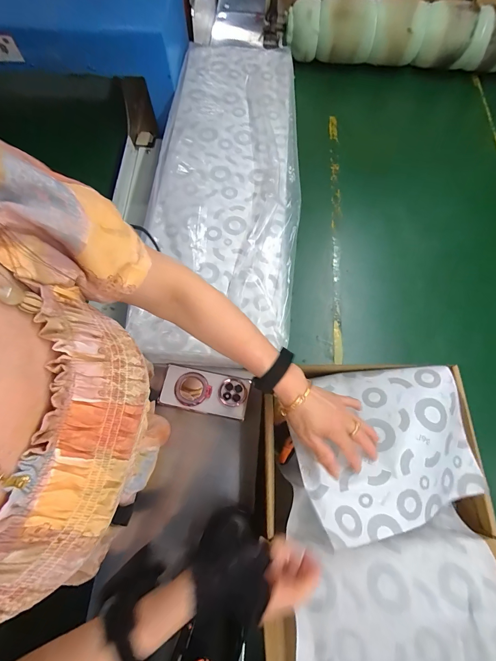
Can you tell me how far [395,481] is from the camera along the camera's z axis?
406 mm

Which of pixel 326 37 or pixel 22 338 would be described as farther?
pixel 326 37

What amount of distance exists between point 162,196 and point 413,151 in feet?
2.609

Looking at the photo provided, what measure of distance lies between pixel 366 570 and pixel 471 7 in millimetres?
1392

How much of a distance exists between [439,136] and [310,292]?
2.359 feet

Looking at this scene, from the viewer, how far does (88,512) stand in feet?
0.799

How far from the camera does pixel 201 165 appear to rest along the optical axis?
0.709 meters

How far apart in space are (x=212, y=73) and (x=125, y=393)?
2.983ft

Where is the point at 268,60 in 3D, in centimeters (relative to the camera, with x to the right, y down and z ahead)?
(5.5, -72.9, 83.3)

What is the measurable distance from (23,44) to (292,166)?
2.197 ft

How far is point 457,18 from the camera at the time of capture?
0.851 m

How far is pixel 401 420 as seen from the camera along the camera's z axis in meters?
0.451

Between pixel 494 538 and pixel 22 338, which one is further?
pixel 494 538

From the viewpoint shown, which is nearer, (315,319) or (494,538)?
(494,538)

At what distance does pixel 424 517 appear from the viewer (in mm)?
402

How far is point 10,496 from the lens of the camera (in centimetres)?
17.9

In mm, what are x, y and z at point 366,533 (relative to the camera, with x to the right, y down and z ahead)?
(145, 249, 378)

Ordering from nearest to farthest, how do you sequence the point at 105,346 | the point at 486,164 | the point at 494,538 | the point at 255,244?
the point at 105,346 < the point at 494,538 < the point at 255,244 < the point at 486,164

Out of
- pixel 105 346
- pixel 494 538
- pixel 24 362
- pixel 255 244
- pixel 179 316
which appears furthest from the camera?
pixel 255 244

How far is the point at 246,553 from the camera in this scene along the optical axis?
1.020ft

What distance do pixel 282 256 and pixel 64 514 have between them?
0.534m

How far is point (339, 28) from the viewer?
2.818ft

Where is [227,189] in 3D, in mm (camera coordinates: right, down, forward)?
(-46, -313, 682)
